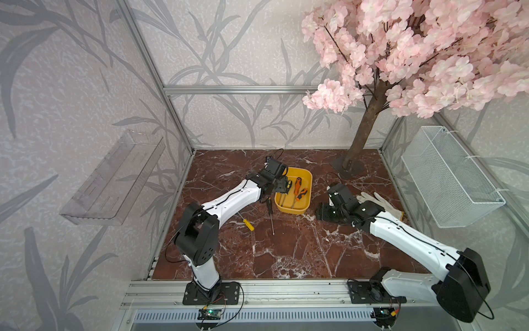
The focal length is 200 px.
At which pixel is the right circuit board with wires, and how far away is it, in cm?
(386, 317), 72.6 cm
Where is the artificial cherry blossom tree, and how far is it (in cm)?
(426, 59), 56.6 cm
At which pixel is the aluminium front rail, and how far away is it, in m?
(253, 293), 0.762 m
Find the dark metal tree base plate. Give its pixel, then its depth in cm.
(360, 170), 112.6 cm
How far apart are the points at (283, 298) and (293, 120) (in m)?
0.831
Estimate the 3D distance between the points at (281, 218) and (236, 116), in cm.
58.5
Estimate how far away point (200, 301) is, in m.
0.731
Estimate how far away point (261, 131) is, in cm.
117.8
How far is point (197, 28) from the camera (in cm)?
78.6
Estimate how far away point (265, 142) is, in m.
1.245
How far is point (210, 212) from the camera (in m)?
0.485
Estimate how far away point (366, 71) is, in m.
0.661
